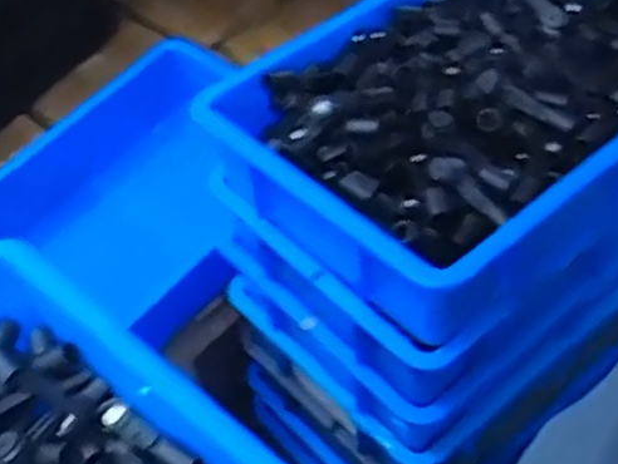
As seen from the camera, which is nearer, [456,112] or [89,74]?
[456,112]

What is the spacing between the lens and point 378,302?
2.066 ft

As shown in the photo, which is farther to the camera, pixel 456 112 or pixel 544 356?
pixel 544 356

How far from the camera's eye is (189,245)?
41.01 inches

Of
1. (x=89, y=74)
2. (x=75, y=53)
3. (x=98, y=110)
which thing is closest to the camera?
(x=98, y=110)

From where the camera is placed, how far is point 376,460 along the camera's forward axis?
2.570ft

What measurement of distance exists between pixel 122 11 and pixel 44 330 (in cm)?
83.8

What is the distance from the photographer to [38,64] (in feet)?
4.421

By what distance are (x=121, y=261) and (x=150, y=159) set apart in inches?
5.13

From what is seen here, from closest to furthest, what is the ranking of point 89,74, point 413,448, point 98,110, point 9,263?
point 9,263
point 413,448
point 98,110
point 89,74

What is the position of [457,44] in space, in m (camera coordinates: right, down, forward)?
(0.119, -0.150, 0.697)

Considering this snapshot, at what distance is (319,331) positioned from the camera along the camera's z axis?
71.3 centimetres

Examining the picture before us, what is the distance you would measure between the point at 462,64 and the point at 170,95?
0.445 metres

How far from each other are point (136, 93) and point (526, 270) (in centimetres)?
58.8

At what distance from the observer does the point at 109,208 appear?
3.386 ft

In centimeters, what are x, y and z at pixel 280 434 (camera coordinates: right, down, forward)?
(-3.2, 23.2, 95.6)

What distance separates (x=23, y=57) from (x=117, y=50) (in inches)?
5.89

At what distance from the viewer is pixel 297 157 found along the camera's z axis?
644mm

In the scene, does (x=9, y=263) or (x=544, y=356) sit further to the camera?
(x=544, y=356)

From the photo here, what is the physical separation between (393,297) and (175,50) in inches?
22.04

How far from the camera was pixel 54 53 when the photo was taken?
133.2cm

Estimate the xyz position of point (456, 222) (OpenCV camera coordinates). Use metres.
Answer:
(0.103, -0.006, 0.600)

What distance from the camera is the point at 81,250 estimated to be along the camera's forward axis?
1031 mm
